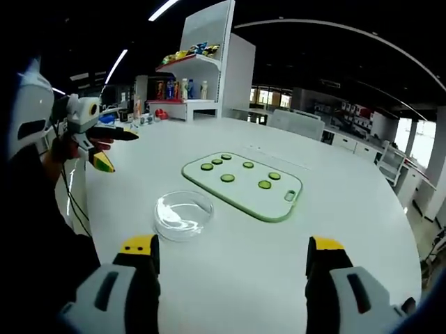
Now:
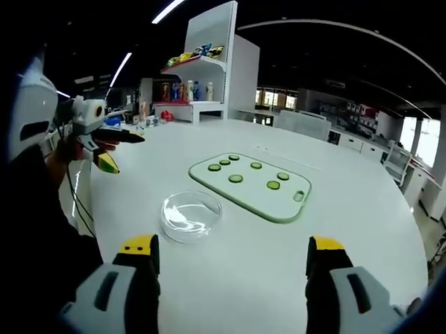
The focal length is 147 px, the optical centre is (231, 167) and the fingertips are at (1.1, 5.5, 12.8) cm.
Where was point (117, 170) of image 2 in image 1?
[112, 169]
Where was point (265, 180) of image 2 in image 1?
[256, 180]
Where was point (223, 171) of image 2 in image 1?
[215, 170]
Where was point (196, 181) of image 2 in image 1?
[188, 181]
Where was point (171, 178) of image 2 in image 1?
[165, 177]
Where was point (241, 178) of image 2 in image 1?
[233, 177]
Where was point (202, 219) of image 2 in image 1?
[195, 218]
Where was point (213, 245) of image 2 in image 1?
[207, 244]
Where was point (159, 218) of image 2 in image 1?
[153, 217]
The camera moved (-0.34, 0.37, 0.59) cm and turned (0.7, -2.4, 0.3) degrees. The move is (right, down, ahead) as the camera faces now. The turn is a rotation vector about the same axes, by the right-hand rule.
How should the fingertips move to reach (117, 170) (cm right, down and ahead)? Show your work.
In image 1: (112, 169)
Lens distortion: too large to triangulate
Depth ≈ 19.6 cm
Right of the camera ≈ -19.4 cm
Down from the camera ≈ 0.6 cm
Offset = (right, down, depth) - fingertips = (-19.4, 0.6, 19.6) - (1.1, 5.5, 12.8) = (-20.5, -4.9, 6.8) cm
If I closed now, would that point be between the fingertips? no
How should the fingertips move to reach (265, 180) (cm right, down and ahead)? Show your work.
In image 1: (256, 180)
Lens distortion: small
With the camera's turn undone = (256, 180) rotated by (-0.7, 2.4, -0.3) degrees = (262, 182)
Shift in x = 262 - 265 = -3 px, too small to triangulate
Depth ≈ 35.2 cm
Right of the camera ≈ 8.3 cm
Down from the camera ≈ 3.2 cm
Offset = (right, down, depth) - fingertips = (8.3, 3.2, 35.2) - (1.1, 5.5, 12.8) = (7.2, -2.3, 22.4) cm
If I closed now, would that point be between the fingertips? no
